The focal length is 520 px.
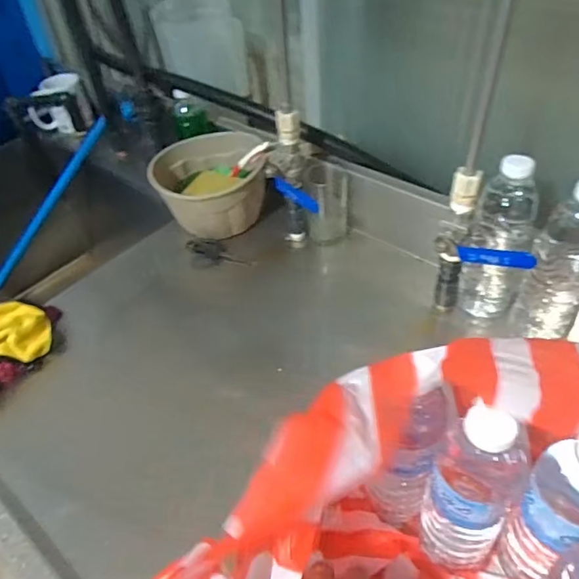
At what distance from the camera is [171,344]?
0.866 metres

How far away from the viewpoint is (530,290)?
1.963 feet

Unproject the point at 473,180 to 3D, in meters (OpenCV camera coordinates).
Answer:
(0.190, -0.113, 0.531)

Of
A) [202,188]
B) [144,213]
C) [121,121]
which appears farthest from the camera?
[144,213]

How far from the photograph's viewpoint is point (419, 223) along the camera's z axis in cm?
80.2

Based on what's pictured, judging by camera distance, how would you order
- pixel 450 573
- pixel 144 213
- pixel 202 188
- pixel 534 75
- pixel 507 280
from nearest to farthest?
pixel 450 573 < pixel 507 280 < pixel 534 75 < pixel 202 188 < pixel 144 213

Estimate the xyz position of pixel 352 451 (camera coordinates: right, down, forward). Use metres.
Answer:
(0.036, 0.094, 0.298)

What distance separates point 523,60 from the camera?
0.691 metres

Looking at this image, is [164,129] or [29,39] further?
[29,39]

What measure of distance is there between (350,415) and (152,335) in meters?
0.582

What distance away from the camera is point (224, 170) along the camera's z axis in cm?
86.7

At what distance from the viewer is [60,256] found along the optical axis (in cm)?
127.3

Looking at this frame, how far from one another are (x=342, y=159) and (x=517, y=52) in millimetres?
268

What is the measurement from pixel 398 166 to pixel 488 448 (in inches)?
20.26

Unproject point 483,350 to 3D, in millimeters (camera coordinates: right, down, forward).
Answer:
(127, 40, 339)

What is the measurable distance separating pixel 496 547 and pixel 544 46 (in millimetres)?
610

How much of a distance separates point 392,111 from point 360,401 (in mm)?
514

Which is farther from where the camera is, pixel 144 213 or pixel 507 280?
pixel 144 213

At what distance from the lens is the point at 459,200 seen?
1.806 feet

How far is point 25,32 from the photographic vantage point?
1141mm

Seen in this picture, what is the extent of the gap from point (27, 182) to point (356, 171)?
0.798 metres

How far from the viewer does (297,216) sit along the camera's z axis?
77.8 centimetres

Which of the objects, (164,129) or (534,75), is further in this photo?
(164,129)
